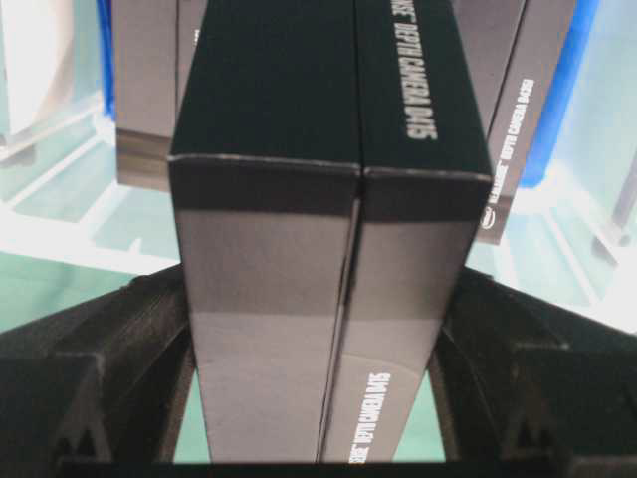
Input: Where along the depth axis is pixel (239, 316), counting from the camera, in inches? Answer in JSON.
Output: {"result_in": 4.6}
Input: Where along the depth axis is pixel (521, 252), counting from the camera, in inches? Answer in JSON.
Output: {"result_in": 13.7}
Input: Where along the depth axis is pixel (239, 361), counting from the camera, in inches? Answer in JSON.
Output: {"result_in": 5.1}
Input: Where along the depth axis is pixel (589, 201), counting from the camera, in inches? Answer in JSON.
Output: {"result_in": 13.4}
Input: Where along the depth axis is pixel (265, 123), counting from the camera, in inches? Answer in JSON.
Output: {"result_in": 3.7}
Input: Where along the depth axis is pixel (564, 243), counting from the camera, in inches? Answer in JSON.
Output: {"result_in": 13.7}
